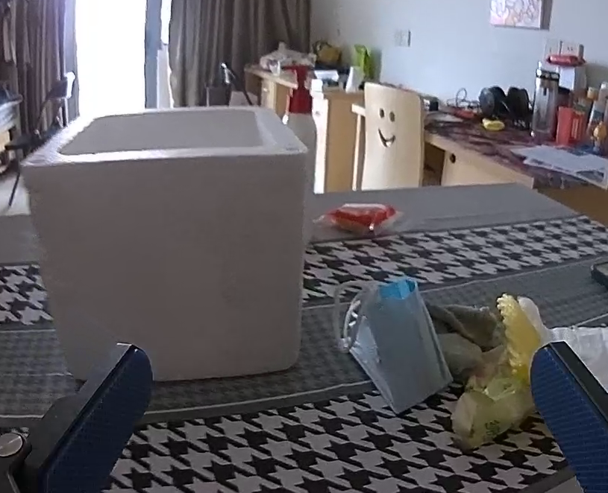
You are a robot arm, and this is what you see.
(1) Depth of the point at (74, 275) from the viewer?
Solution: It's roughly 254 millimeters from the lens.
(2) At which pixel can you see a yellow-green plastic bag, and how far away, in mm?
Solution: (490, 411), 244 millimeters
